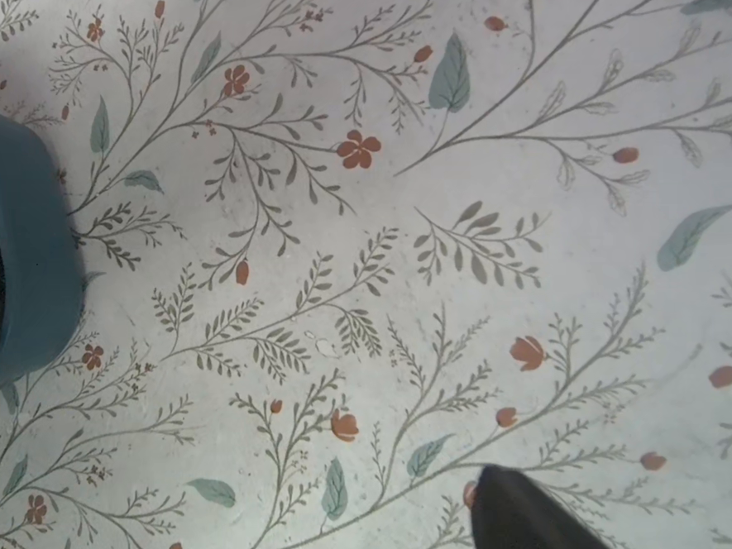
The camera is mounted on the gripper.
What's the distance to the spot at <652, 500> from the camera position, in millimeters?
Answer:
About 244 mm.
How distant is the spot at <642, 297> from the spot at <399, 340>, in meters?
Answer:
I'd say 0.091 m.
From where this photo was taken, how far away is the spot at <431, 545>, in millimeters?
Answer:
260 mm, roughly.
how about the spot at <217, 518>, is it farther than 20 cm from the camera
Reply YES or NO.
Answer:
YES
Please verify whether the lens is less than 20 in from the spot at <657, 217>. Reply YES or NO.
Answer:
YES
